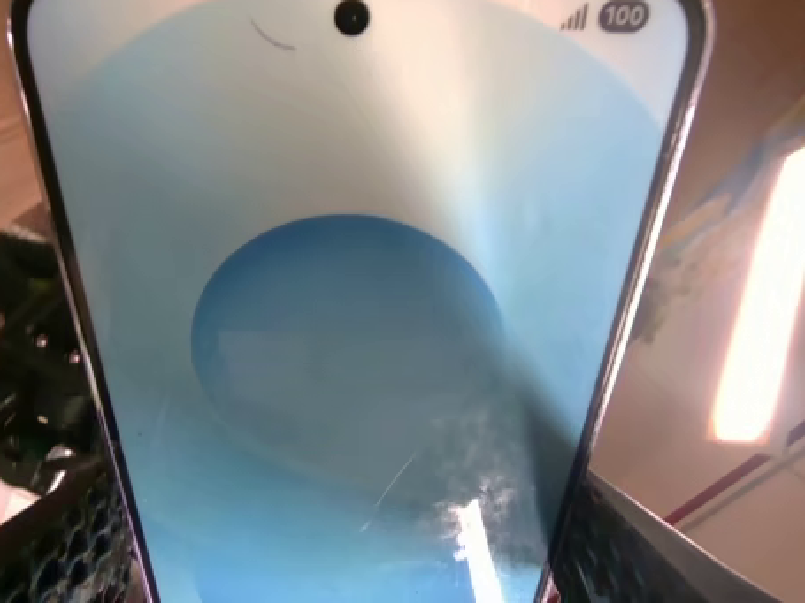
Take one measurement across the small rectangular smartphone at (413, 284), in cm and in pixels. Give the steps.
Real size: about 7.1 cm
Opposite edges: (68, 284), (639, 284)
Size in pixels = 639 - 68 = 571 px
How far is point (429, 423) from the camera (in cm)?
8.0
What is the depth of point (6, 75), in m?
0.49
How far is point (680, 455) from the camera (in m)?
2.00
